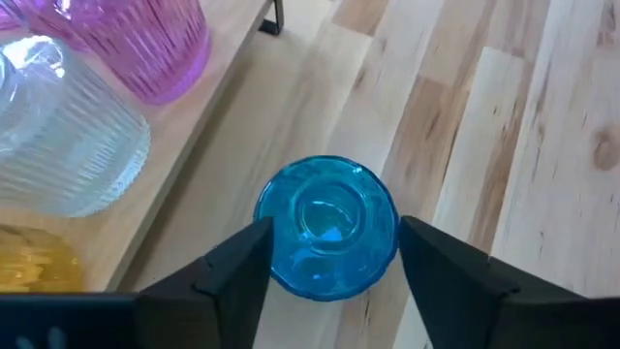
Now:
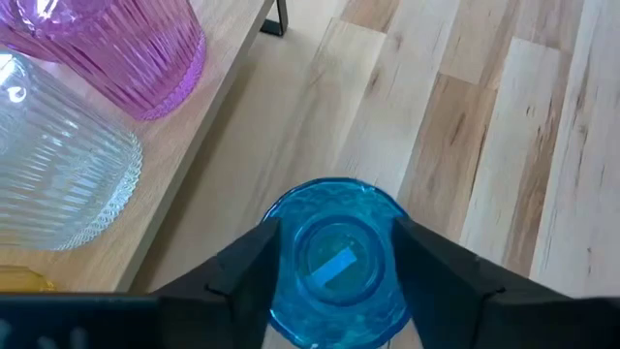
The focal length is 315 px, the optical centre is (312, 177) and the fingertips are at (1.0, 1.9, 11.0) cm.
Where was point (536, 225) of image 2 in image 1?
[498, 210]
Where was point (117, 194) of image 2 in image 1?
[128, 168]
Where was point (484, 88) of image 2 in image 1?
[458, 90]
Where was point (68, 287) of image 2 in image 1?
[82, 249]
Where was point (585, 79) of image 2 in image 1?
[545, 85]
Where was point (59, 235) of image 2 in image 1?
[77, 201]
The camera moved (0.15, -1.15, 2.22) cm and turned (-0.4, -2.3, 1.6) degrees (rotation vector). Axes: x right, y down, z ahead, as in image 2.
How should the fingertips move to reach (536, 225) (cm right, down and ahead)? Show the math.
Match in image 1: (498, 210)
Lens distortion: small
Without the rotation = (498, 210) rotated by (0.4, 2.3, -1.6) degrees = (516, 203)
Shift in y = 203 - 225 = -22 px
Pixels from centre = 203 - 177 = 26 px
Depth = (focal length * move down - pixels from centre * move ahead) / shift = (315 * (-1.15) - 26 * 2.22) / (-22) = (-362.25 - 57.72) / (-22) = -419.97 / (-22) = 19.1 cm
Right of the camera ~ 13.8 cm
Down from the camera ~ 3.0 cm
From the fingertips = (right, down, depth) - fingertips = (13.8, 3.0, 19.1) - (1.0, 1.9, 11.0) = (12.8, 1.1, 8.1) cm
Would the fingertips close on that exact spot? no
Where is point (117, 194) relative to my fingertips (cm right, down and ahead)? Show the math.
Match in image 1: (128, 168)
Lens distortion: small
Without the rotation = (128, 168) rotated by (0.4, 2.3, -1.6) degrees = (144, 171)
Shift in x = 144 - 117 = 27 px
Pixels from centre = 144 - 312 = -168 px
Depth = (focal length * move right - pixels from centre * move ahead) / shift = (315 * 0.15 - (-168) * 2.22) / 27 = (47.25 - (-372.96)) / 27 = 420.21 / 27 = 15.6 cm
Right of the camera = (x - centre x) * depth / focal length = (117 - 312) * 15.6 / 315 = -9.7 cm
Down from the camera = (y - centre y) * depth / focal length = (194 - 177) * 15.6 / 315 = 0.8 cm
From the fingertips = (right, down, depth) - fingertips = (-9.7, 0.8, 15.6) - (1.0, 1.9, 11.0) = (-10.7, -1.1, 4.6) cm
Would the fingertips close on that exact spot? no
